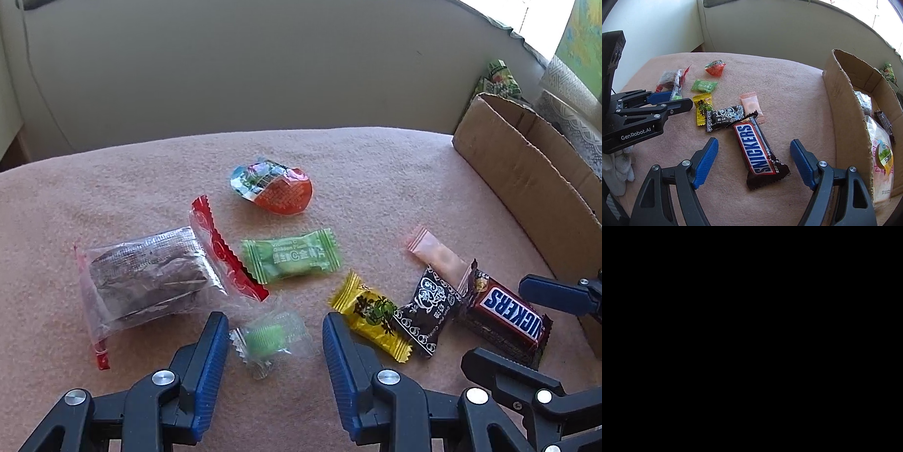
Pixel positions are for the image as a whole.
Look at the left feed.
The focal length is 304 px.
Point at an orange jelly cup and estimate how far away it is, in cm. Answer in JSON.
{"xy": [274, 188], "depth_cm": 16.2}
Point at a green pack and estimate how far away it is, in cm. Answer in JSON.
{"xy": [498, 80], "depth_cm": 60.3}
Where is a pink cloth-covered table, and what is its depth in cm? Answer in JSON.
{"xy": [36, 221], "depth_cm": 14.3}
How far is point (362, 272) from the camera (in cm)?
15.3
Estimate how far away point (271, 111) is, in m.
0.624
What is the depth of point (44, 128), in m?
0.465
